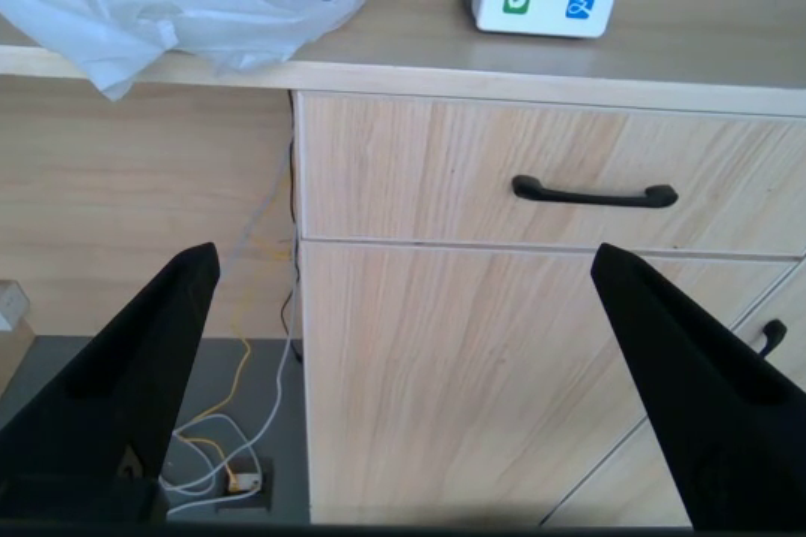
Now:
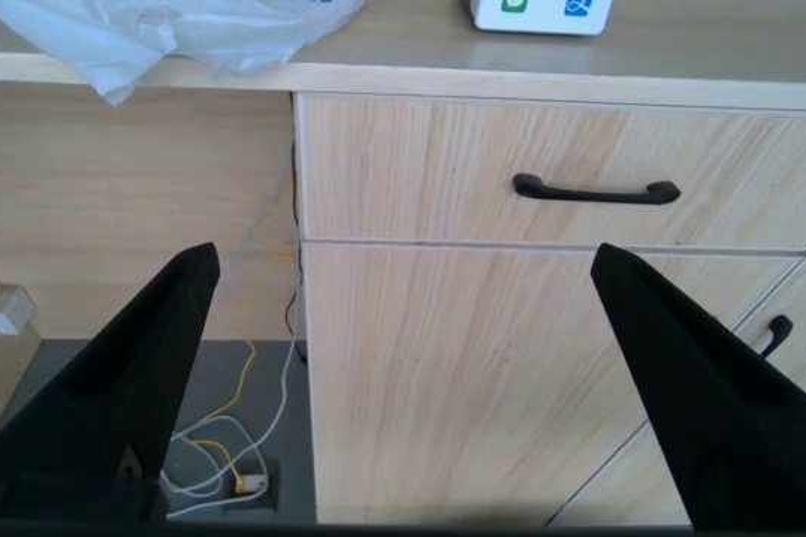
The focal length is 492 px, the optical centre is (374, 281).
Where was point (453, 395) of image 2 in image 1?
[449, 396]
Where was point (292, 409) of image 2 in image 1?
[286, 407]
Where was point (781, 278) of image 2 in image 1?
[776, 283]
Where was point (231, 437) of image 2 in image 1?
[225, 435]
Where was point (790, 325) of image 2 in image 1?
[784, 330]
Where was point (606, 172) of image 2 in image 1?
[604, 175]
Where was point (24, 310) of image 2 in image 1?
[18, 305]
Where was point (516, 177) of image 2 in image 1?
[515, 178]
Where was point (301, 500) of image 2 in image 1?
[294, 499]
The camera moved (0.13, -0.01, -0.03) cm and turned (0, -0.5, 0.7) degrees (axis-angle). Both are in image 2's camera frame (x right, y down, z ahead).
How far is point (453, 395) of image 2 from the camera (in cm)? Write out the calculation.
In image 1: (449, 396)
Lens distortion: small
Corrected for the turn = (449, 396) rotated by (0, 0.5, -0.7) degrees = (455, 395)
Disparity in x = 455 - 453 = 2 px, too small to triangulate
Depth ≈ 59.2 cm
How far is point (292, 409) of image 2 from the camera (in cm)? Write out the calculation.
In image 1: (286, 407)
Lens distortion: small
Corrected for the turn = (286, 407) rotated by (0, 0.5, -0.7) degrees = (292, 408)
Disparity in y = 408 - 409 = -1 px, too small to triangulate
Depth ≈ 113.5 cm
